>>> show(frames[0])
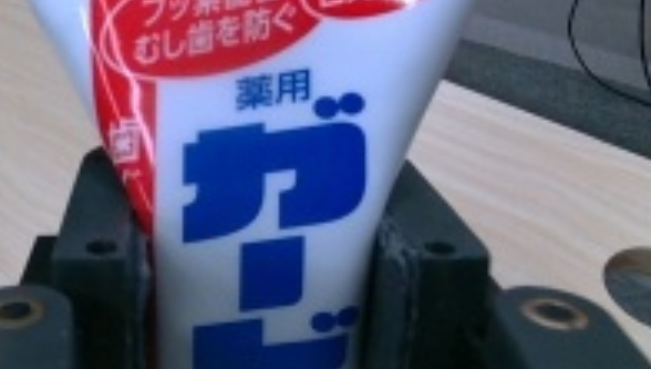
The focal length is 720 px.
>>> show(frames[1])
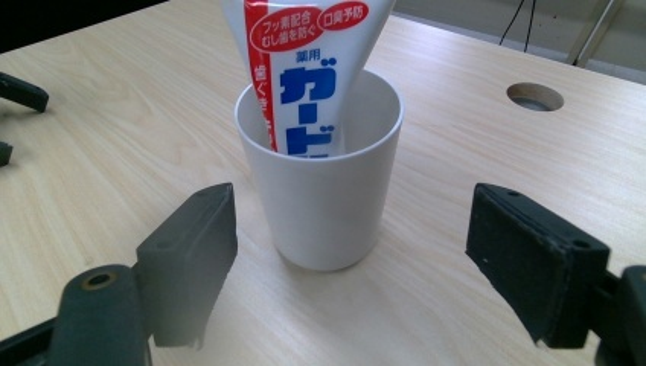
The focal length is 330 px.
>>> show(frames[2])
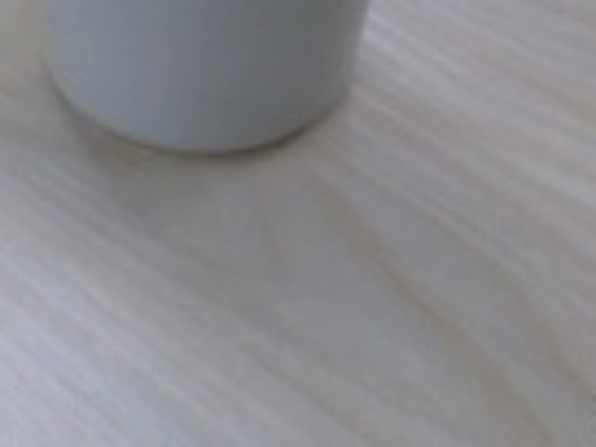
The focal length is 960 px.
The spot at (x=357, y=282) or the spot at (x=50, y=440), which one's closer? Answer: spot at (x=50, y=440)
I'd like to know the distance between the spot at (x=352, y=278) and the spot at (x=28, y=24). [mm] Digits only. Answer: 101
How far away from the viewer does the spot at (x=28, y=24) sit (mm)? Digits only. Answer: 221
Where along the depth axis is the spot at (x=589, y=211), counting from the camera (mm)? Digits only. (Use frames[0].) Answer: 408
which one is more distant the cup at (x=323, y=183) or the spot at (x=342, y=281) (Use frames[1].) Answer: spot at (x=342, y=281)
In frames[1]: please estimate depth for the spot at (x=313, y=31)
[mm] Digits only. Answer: 106
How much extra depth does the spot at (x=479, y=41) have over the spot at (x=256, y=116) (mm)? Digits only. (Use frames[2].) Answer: 42
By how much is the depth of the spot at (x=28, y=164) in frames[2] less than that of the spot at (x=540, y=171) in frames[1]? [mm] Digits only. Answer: 56
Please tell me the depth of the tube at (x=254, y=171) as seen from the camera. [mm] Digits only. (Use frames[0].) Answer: 79
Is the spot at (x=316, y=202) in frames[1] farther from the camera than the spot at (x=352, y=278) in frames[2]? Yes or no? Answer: no
